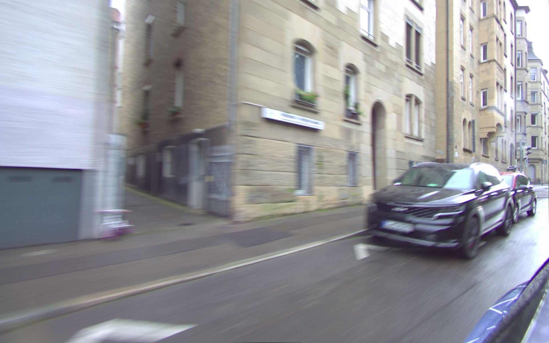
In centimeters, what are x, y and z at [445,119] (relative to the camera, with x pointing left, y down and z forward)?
(-1111, -296, 1811)

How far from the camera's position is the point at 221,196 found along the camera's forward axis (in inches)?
308

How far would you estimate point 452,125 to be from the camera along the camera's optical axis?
17776 millimetres

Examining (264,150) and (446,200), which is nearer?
(446,200)

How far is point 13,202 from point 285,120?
615 cm

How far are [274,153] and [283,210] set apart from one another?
1548 mm

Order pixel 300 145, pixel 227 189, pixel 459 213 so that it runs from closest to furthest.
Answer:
pixel 459 213 < pixel 227 189 < pixel 300 145

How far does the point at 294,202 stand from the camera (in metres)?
8.25

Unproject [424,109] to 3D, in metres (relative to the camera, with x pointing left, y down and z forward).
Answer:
(-7.91, -2.94, 14.64)

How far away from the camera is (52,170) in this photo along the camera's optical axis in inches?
190

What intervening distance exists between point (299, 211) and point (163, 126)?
7.01 m

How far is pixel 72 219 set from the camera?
495 cm

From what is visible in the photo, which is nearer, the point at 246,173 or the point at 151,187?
the point at 246,173

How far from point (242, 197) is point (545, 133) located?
53099 millimetres

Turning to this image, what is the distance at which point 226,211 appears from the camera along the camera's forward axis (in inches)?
298

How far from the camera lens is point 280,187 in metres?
7.94

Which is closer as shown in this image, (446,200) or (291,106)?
(446,200)

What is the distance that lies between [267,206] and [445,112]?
16.0 metres

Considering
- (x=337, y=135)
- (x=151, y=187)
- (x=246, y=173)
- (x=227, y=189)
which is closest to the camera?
(x=246, y=173)

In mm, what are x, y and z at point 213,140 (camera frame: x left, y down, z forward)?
(1733, -798, 8551)

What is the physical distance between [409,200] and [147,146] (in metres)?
11.6

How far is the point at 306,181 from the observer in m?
9.13

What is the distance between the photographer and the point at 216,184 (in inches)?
324
